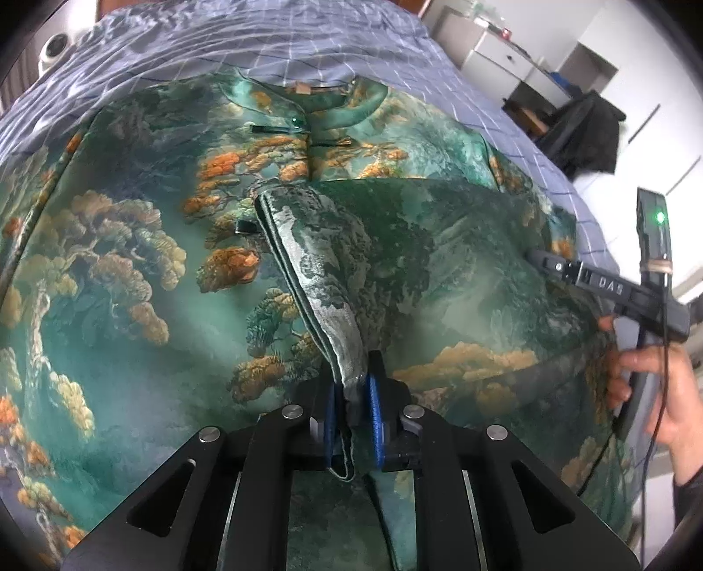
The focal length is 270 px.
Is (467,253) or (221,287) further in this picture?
(467,253)

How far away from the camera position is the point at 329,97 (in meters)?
0.223

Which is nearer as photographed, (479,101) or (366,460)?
(366,460)

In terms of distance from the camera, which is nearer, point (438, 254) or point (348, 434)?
point (348, 434)

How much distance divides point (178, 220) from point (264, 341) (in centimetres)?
8.0

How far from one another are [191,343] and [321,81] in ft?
1.145

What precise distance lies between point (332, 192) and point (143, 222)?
0.103 m

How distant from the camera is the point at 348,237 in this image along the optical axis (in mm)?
119

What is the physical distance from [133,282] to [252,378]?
0.072 metres

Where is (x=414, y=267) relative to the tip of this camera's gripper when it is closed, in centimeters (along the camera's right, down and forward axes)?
(3.3, -4.6, 0.1)

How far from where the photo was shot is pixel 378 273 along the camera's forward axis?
12.3 centimetres

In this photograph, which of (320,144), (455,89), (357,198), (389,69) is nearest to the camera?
(357,198)

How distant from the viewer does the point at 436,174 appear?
0.194m

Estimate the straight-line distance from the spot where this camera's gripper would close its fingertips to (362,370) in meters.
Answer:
0.037

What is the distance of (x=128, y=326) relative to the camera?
0.289ft

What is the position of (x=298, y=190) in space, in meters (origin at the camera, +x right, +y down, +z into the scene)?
(-0.023, -0.046, 0.118)

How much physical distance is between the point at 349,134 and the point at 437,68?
2.174 ft

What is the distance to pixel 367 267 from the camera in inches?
4.73

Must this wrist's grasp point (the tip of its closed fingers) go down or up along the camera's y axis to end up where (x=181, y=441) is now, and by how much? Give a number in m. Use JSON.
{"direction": "down", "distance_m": 0.023}

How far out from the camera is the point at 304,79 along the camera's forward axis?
0.890 ft

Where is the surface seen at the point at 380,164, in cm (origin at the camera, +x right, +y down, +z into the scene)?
(2.4, -9.2, 18.3)

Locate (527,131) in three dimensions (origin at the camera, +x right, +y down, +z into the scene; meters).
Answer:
(1.303, -1.152, 1.399)

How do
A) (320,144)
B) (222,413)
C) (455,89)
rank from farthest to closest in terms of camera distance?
(455,89)
(320,144)
(222,413)

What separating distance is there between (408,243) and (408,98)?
0.215 meters

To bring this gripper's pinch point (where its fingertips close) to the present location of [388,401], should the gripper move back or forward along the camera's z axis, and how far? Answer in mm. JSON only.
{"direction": "back", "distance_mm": 50}

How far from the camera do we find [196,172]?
13.6 cm

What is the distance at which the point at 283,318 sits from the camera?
117mm
